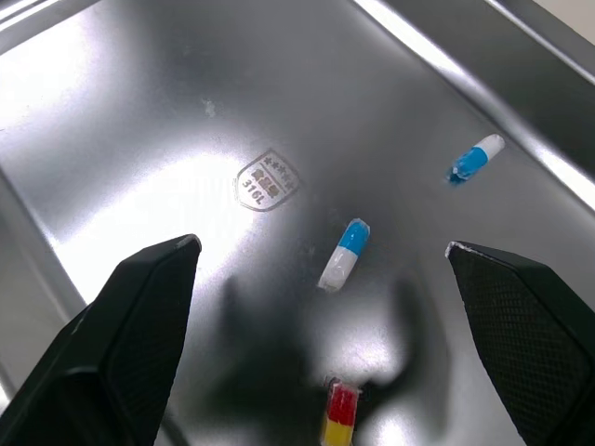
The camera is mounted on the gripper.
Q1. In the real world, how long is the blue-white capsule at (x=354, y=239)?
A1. approximately 2.7 cm

